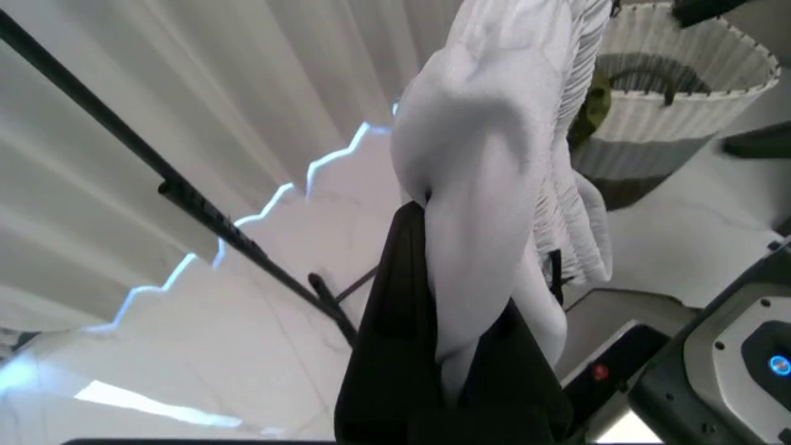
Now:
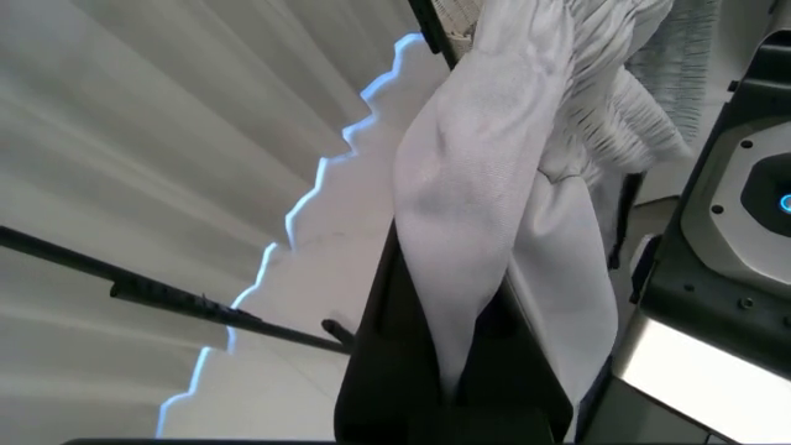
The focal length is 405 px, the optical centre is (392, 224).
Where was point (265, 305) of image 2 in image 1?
[264, 238]
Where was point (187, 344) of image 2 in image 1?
[176, 244]
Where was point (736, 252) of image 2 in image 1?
[719, 386]
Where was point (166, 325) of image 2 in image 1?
[166, 220]
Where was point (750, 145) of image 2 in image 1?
[768, 305]
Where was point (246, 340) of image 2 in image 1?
[232, 261]
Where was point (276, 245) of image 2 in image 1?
[292, 186]
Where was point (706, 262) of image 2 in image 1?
[691, 382]
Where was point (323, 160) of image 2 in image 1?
[365, 124]
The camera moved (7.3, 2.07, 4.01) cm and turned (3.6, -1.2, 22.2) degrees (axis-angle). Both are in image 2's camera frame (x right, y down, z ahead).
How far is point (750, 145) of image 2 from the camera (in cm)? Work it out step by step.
Same point in image 1: (768, 305)
Lens distortion: small
Corrected for the turn = (768, 305) rotated by (-3.6, 1.2, -22.2) degrees = (793, 179)
Disparity in x = 793 - 750 = 43 px
Pixels from centre = 793 - 392 = 401 px
Depth = (focal length * move right - pixels from centre * move ahead) / disparity = (405 * 7.3 - 401 * 4.01) / 43 = (2956.5 - 1608.01) / 43 = 1348.49 / 43 = 31.4 cm
